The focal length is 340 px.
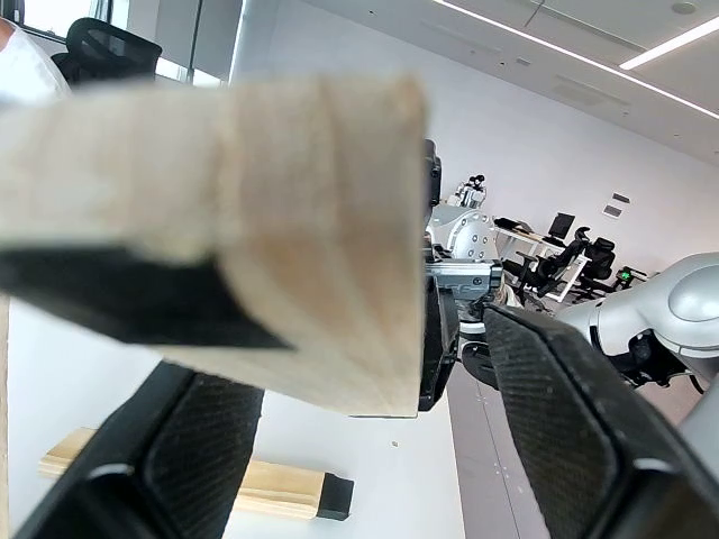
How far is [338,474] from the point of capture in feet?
1.130

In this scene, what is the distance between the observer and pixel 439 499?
0.360 meters

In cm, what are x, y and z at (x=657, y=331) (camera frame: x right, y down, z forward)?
(19.9, 2.8, 23.6)

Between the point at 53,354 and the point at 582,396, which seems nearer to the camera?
the point at 582,396

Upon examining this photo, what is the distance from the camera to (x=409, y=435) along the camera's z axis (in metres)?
0.428

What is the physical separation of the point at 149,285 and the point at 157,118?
0.019 meters

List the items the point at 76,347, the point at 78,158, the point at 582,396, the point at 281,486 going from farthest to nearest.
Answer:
the point at 76,347, the point at 281,486, the point at 582,396, the point at 78,158

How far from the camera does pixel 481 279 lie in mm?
134

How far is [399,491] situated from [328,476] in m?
0.085

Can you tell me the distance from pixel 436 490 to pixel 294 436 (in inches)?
6.42

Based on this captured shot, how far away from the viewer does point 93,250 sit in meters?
0.037

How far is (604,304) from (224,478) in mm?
311

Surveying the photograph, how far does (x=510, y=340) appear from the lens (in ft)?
0.264

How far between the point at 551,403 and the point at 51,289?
78 mm

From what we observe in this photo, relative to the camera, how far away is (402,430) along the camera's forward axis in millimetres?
430

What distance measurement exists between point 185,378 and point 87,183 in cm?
4.0

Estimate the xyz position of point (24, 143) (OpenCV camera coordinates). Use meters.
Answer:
(-0.036, -0.015, 0.035)

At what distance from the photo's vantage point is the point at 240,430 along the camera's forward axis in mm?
76

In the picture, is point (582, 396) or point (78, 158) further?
point (582, 396)

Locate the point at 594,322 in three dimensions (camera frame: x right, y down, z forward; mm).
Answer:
(184, 26, 282)

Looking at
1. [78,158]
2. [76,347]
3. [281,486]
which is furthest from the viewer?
[76,347]

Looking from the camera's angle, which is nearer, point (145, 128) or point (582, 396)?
point (145, 128)

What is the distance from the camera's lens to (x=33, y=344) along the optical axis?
356mm
